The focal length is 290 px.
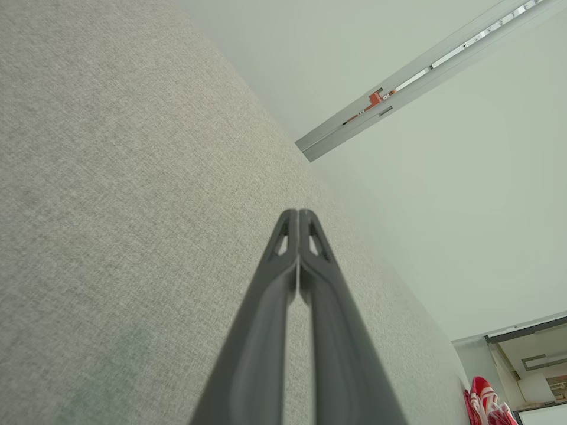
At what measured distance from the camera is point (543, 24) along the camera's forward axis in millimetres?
516

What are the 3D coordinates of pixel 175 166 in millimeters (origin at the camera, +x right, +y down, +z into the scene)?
(-79, -34, 212)

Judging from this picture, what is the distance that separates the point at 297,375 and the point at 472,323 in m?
1.139

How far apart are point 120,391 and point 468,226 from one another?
916 mm

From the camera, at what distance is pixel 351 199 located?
832 millimetres

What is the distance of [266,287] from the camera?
68 millimetres

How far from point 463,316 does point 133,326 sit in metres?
1.213

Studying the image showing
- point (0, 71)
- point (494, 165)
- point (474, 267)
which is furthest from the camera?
point (474, 267)

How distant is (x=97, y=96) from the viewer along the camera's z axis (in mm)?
188

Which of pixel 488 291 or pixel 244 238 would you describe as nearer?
pixel 244 238

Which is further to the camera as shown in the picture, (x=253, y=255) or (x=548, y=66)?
(x=548, y=66)

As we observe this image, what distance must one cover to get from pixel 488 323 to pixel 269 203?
46.00 inches

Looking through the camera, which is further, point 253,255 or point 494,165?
point 494,165

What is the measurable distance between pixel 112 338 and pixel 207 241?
3.23 inches

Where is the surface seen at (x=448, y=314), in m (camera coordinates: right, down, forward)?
(0.613, 0.381, 1.057)

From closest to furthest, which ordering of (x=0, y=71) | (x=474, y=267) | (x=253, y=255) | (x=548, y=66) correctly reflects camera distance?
1. (x=0, y=71)
2. (x=253, y=255)
3. (x=548, y=66)
4. (x=474, y=267)

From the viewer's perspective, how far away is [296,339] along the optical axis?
0.762ft

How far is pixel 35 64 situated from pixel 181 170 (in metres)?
0.105

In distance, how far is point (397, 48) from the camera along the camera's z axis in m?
0.590

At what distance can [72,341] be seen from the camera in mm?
129

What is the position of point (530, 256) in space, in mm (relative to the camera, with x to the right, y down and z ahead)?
(749, 134, 842)

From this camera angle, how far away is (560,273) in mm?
858

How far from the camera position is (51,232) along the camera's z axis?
0.451ft
